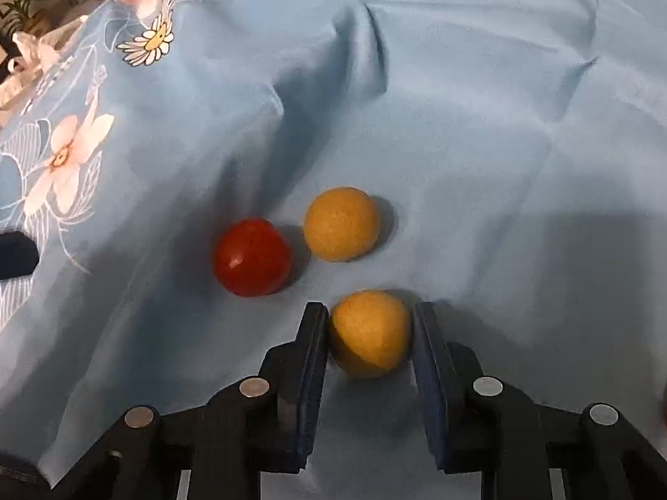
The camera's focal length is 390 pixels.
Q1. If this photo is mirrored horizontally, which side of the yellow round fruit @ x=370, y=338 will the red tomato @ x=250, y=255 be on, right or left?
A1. Right

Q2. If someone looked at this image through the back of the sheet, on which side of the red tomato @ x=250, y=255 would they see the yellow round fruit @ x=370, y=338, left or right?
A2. Left

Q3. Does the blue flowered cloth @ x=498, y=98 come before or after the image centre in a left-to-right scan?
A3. After

